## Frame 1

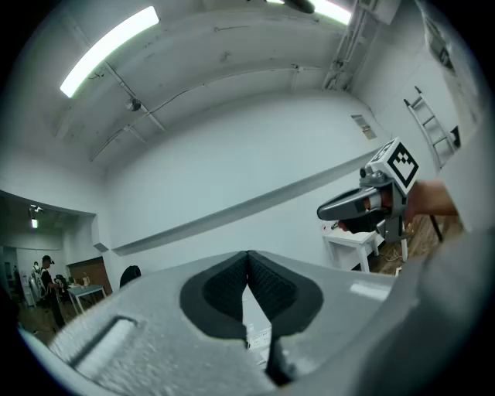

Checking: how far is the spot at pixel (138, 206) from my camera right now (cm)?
133
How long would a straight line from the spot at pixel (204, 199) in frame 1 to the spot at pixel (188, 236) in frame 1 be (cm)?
57
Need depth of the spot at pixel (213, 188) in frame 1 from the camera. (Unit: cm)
130
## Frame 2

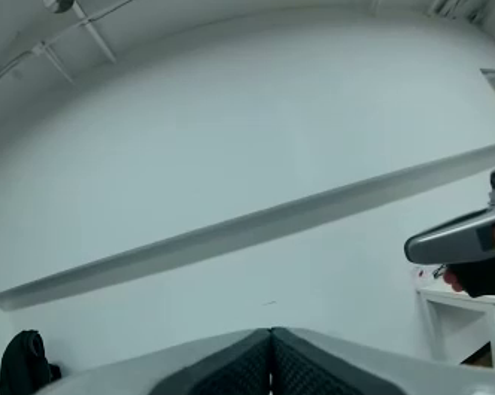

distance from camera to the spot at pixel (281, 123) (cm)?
131
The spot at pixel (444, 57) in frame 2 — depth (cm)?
139
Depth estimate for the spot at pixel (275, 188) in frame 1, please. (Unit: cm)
125
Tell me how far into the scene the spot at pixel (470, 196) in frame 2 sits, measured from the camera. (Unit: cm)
119
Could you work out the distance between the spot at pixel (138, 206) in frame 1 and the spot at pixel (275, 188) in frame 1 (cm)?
190
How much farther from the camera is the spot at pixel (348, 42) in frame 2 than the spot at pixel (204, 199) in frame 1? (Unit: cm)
19
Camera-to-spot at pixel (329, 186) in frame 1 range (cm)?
135
